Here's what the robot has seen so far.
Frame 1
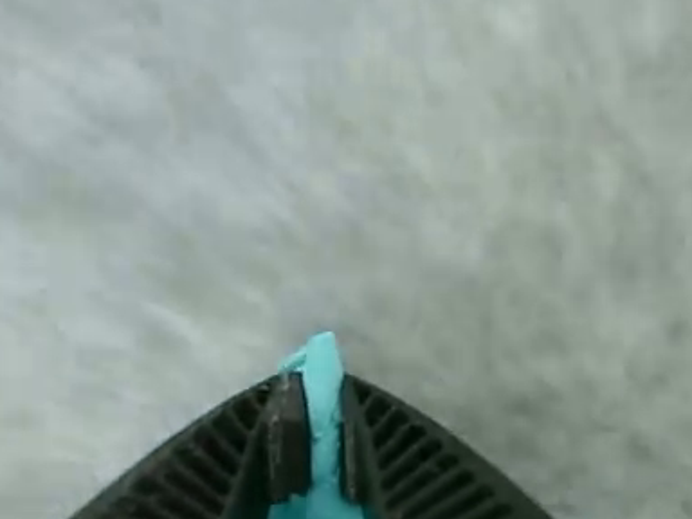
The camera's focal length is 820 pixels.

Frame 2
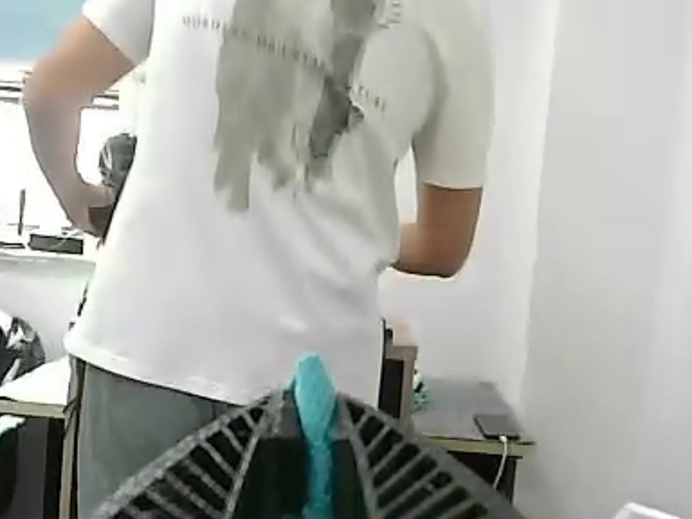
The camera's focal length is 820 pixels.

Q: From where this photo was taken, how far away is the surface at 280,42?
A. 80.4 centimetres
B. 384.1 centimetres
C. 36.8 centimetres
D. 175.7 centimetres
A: A. 80.4 centimetres
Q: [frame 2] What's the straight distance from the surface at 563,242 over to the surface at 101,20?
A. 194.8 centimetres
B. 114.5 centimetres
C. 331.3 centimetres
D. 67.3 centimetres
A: B. 114.5 centimetres
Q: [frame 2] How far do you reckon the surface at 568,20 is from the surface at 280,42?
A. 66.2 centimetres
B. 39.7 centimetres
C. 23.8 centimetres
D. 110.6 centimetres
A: D. 110.6 centimetres
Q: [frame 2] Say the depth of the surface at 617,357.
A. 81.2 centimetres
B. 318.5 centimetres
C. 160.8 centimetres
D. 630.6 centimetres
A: C. 160.8 centimetres
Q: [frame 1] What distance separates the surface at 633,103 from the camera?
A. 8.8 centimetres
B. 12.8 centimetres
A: B. 12.8 centimetres
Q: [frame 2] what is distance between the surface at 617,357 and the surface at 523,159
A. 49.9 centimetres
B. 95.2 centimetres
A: A. 49.9 centimetres
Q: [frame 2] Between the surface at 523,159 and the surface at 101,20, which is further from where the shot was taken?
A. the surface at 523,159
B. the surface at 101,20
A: A. the surface at 523,159
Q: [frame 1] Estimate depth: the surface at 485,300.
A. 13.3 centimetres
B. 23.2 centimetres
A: A. 13.3 centimetres
